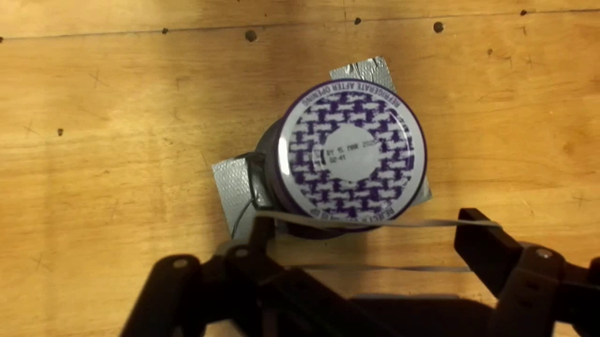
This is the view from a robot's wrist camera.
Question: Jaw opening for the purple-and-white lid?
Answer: 63 mm

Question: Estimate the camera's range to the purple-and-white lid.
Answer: 144 mm

